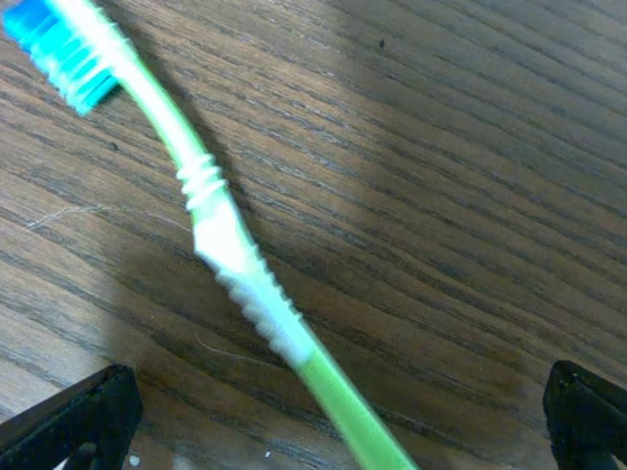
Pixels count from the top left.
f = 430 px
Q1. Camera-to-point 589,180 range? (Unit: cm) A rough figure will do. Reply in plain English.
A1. Point 589,180 has a depth from the camera of 11 cm.

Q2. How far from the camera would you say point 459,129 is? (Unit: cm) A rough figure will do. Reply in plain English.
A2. The z-distance from the camera to point 459,129 is 11 cm.

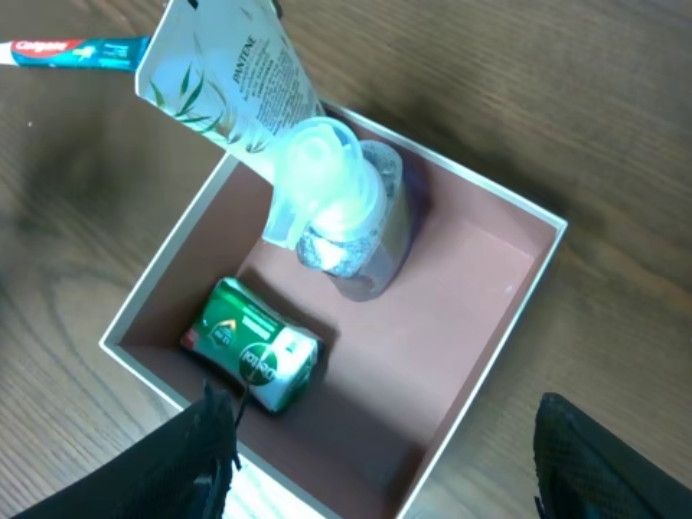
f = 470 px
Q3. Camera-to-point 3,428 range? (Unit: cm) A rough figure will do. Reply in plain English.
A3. Point 3,428 has a depth from the camera of 39 cm.

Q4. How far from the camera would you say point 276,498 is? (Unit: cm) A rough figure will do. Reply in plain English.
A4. The z-distance from the camera to point 276,498 is 33 cm.

